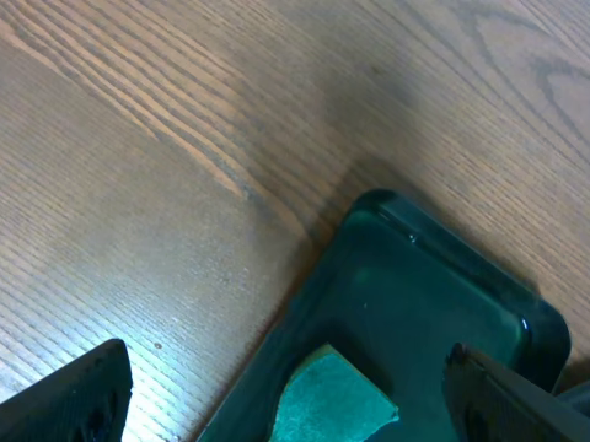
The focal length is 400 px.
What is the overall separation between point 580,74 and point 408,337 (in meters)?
0.289

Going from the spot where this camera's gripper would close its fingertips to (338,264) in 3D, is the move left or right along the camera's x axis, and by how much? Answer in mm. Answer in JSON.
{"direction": "right", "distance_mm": 35}

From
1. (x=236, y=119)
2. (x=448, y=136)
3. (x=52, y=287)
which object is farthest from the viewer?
(x=448, y=136)

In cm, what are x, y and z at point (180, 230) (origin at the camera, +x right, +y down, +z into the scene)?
(-8.1, 0.7, 28.1)

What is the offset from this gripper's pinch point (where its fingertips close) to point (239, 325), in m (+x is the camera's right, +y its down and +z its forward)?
(-0.037, 0.040, 0.184)

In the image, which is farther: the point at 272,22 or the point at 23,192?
the point at 272,22

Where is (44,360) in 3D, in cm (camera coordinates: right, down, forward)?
(-16.3, 9.1, 25.5)

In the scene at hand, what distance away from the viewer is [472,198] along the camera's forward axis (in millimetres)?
327

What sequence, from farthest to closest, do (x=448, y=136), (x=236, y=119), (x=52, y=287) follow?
(x=448, y=136) > (x=236, y=119) > (x=52, y=287)

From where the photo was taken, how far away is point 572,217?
0.342m

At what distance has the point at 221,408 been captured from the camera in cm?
26.6

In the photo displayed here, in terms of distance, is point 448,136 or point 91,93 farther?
point 448,136

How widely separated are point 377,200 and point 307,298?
8.6cm

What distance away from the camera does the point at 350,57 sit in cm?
32.4

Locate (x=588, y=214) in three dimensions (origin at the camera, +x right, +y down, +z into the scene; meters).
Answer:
(0.253, -0.006, 0.345)

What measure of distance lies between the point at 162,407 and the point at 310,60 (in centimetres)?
27.7

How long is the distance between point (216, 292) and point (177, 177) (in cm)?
8.7

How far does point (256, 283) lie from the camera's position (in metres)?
0.286

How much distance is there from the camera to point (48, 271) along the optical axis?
0.262 meters

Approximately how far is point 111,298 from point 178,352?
0.059 metres

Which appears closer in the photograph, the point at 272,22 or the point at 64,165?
the point at 64,165

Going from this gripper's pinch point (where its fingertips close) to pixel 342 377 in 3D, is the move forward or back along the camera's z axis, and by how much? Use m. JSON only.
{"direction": "forward", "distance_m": 0.164}

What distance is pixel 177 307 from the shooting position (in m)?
0.274

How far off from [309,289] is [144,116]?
0.173 meters

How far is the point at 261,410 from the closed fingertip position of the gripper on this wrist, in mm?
202

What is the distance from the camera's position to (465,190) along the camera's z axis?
327 millimetres

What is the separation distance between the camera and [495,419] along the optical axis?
0.074 meters
